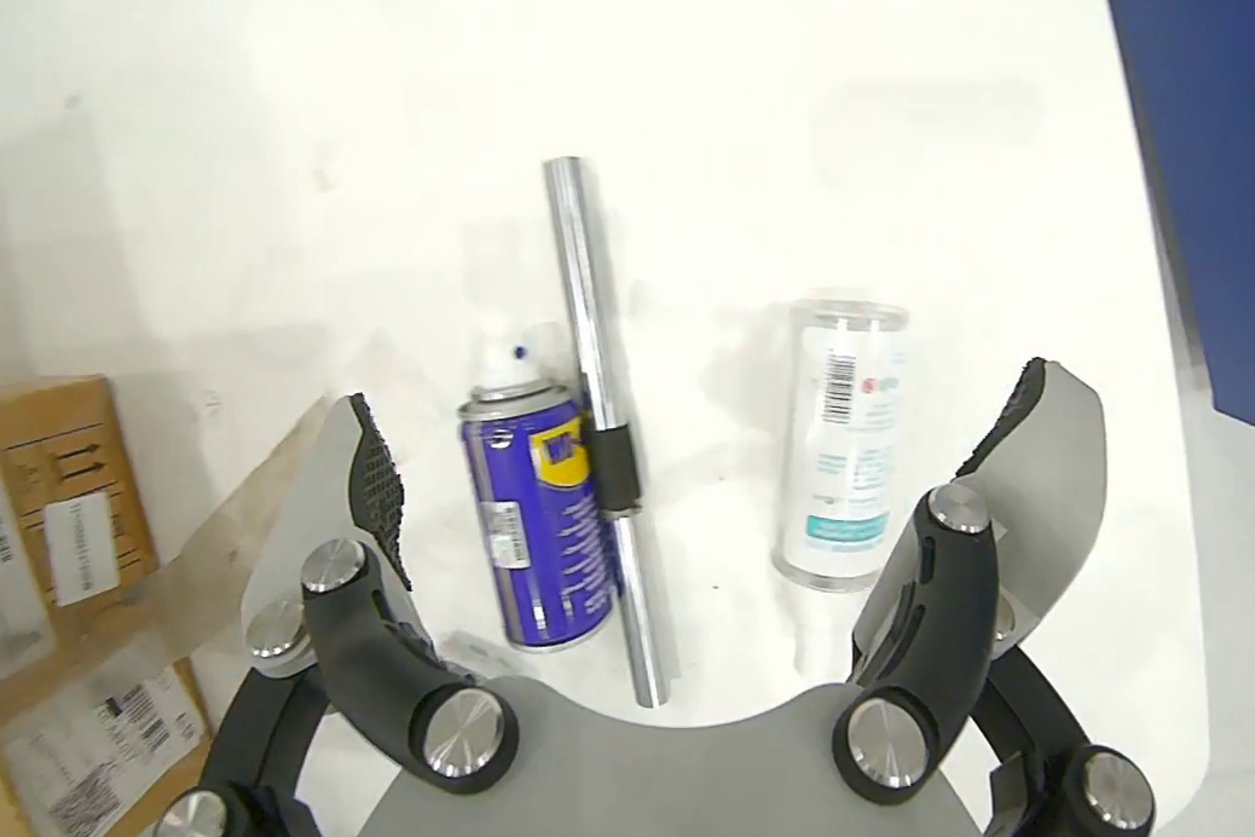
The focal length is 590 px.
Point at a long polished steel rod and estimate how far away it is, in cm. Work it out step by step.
Location: (582, 260)
Endpoints: (565, 158), (651, 706)
Size in the image = sqrt((651 - 565)^2 + (706 - 158)^2) = 555 px
True size: about 22.3 cm
Distance = focal length * true size / size in the image = 590 * 22.3 / 555 = 23.7 cm
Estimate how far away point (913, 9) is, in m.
0.191
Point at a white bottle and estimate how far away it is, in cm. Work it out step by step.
Location: (845, 388)
Endpoints: (829, 590), (851, 301)
Size in the image = sqrt((851 - 829)^2 + (590 - 301)^2) = 290 px
True size: about 9.6 cm
Distance = focal length * true size / size in the image = 590 * 9.6 / 290 = 19.5 cm
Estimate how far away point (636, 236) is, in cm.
22.5
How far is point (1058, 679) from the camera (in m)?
0.220
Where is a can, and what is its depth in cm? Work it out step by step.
Location: (528, 465)
Endpoints: (513, 386), (562, 646)
Size in the image = sqrt((562 - 513)^2 + (646 - 386)^2) = 265 px
True size: about 9.8 cm
Distance = focal length * true size / size in the image = 590 * 9.8 / 265 = 21.8 cm
